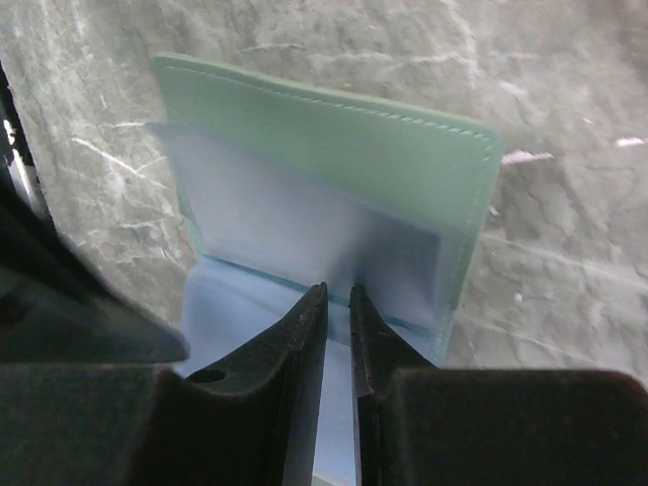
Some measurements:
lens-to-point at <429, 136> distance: 13.4 cm
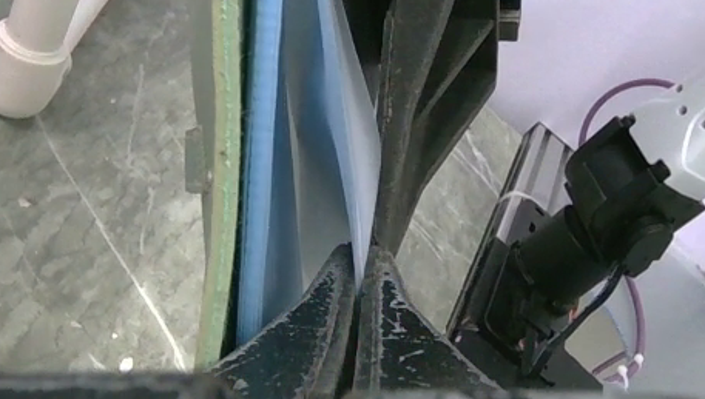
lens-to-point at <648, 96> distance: 71.4 cm
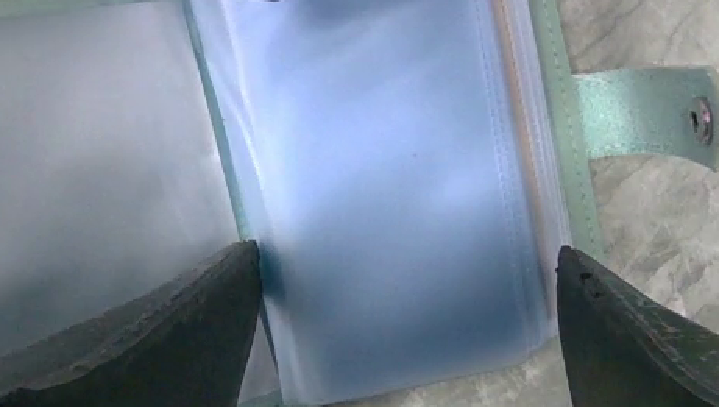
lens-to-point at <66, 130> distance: 14.5 cm
